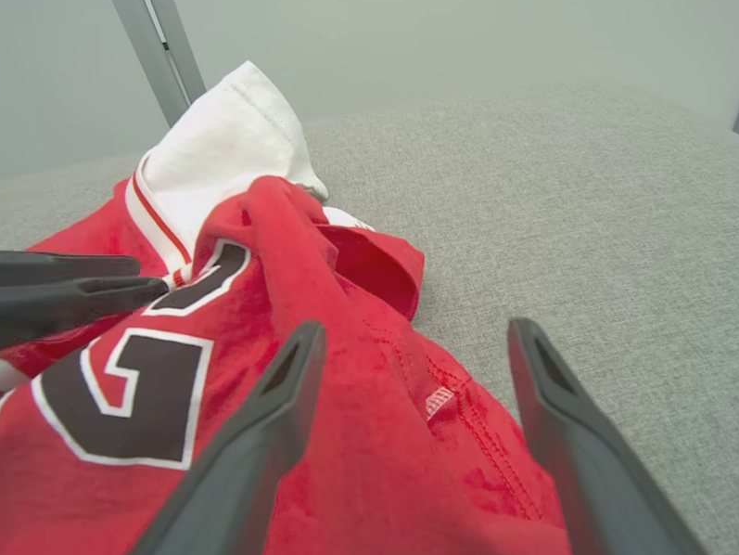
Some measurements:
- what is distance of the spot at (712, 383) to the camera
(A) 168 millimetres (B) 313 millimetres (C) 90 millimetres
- A
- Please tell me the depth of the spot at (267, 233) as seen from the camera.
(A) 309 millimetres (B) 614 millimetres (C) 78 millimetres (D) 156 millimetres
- D
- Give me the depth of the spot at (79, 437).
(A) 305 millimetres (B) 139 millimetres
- B
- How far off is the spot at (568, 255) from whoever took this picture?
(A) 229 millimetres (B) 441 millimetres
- A
